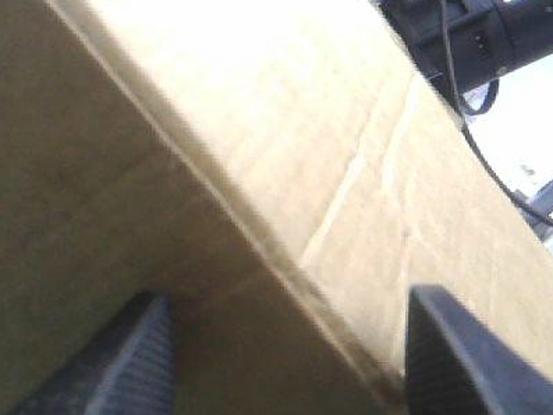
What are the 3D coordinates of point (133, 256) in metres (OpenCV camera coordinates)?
(-0.024, 0.008, 0.114)

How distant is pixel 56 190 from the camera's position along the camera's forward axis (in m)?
0.110

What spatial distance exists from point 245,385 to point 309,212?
32 millimetres

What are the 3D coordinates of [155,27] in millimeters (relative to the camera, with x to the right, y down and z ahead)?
(-19, -29, 109)

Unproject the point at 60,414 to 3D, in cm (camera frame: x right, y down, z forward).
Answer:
(-2.5, 2.3, 8.1)

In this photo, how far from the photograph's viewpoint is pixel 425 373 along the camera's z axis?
0.107m

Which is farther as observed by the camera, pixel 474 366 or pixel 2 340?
pixel 2 340

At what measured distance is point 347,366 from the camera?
0.388 ft

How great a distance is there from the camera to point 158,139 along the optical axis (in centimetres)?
10.3

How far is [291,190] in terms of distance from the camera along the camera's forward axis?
0.401 ft

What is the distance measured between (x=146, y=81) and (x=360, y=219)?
5.8 cm

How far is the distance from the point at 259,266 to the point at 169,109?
1.14 inches

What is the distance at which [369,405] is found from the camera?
12.1 cm

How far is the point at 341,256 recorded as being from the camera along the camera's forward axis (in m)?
0.126

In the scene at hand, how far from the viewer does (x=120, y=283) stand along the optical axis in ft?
0.385

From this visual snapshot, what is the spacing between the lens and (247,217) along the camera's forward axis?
0.355ft

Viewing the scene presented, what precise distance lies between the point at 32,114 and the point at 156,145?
1.9 centimetres

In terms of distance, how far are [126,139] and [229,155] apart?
0.64 inches

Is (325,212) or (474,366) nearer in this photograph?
(474,366)

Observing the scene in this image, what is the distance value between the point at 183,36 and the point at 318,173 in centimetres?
3.8
